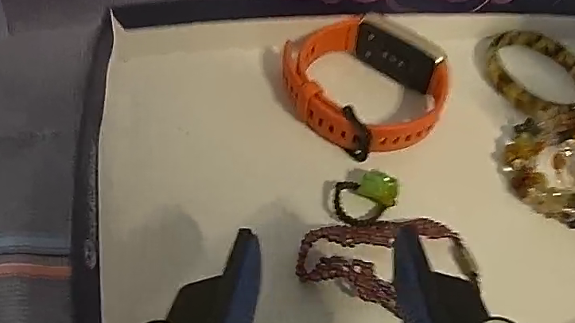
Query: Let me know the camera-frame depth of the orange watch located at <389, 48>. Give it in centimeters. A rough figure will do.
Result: 22 centimeters
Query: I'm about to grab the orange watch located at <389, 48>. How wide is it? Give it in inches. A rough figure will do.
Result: 3 inches
